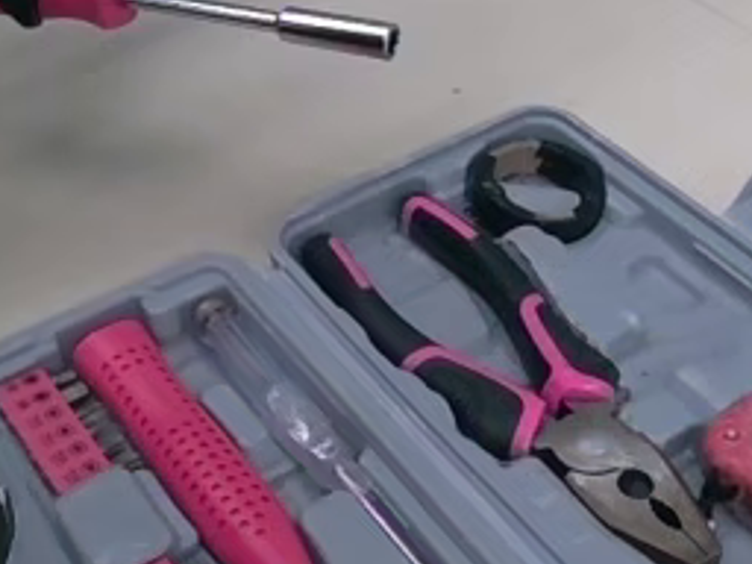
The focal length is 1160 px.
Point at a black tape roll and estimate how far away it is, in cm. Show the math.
Position in the image: (515, 160)
Opposite edges: (467, 181), (607, 197)
Apparent span = sqrt((607 - 467)**2 + (197 - 181)**2) = 141 px
Physical span ~ 4.6 cm
Distance from the camera = focal length * physical span / apparent span = 1160 * 4.6 / 141 = 37.8 cm
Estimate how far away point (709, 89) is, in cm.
44.7
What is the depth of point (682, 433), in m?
0.320
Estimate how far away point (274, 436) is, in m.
0.326
